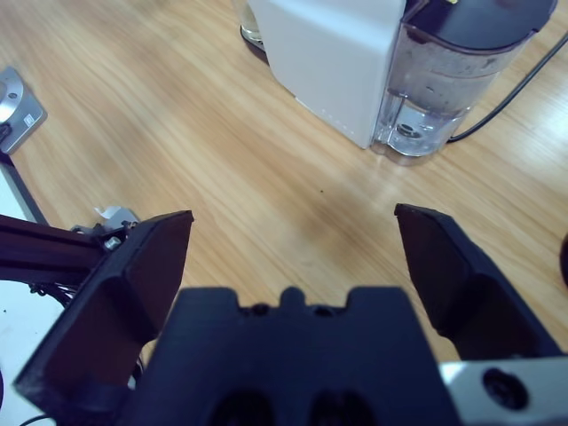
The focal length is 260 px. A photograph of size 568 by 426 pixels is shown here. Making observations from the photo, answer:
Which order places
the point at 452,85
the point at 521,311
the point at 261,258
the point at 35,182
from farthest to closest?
the point at 35,182 → the point at 261,258 → the point at 452,85 → the point at 521,311

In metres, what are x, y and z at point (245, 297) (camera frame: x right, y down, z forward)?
(-0.055, 0.085, 0.312)

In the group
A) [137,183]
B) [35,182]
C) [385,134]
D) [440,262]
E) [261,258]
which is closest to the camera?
[440,262]

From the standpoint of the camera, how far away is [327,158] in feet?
1.107

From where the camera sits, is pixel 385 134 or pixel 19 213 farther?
pixel 19 213

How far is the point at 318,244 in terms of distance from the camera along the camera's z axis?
0.313 m

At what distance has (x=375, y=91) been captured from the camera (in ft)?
0.757

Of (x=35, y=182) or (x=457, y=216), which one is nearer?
(x=457, y=216)

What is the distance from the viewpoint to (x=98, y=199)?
379 mm

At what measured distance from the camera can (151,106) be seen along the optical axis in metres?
0.404

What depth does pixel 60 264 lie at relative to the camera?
0.259 meters

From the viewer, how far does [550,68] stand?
31.5cm

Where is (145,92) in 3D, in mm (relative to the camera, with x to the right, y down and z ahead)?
(-230, -209, 412)

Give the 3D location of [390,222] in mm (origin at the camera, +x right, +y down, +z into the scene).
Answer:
(115, -4, 306)

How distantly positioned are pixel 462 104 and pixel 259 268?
0.833ft

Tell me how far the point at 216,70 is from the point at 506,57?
0.368m

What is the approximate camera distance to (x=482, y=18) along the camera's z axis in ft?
0.525

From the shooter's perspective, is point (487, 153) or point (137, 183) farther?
point (137, 183)

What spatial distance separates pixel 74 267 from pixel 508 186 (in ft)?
1.582

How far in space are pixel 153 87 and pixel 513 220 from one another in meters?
0.522

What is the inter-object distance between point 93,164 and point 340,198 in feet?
1.218

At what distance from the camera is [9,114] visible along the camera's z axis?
1.418 ft

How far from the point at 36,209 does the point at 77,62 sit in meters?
0.274
